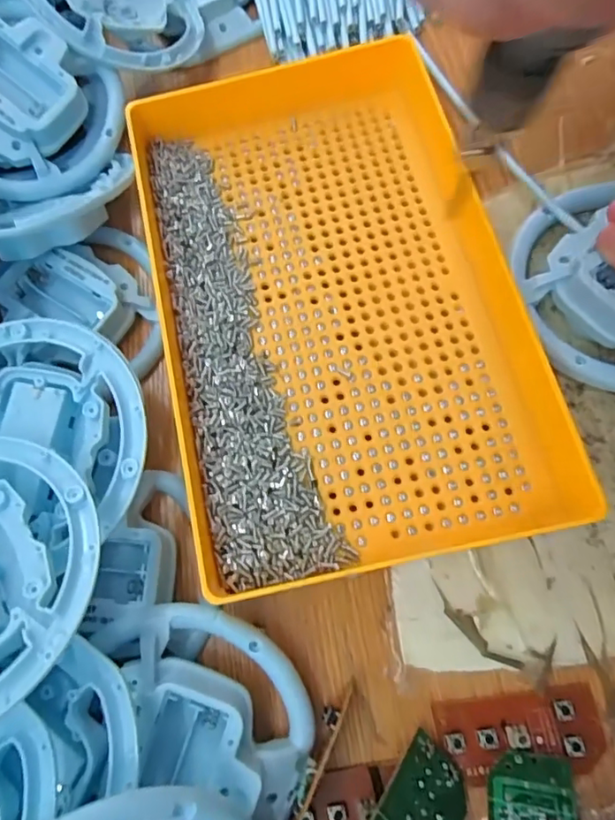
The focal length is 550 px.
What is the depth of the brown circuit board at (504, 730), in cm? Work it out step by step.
Edges: (443, 746), (601, 723)
True span ≈ 6.1 cm
Span in the image = √((601 − 443)² + (746 − 723)²) = 160 px
Depth = focal length × true span / span in the image = 550 × 6.1 / 160 = 21.0 cm
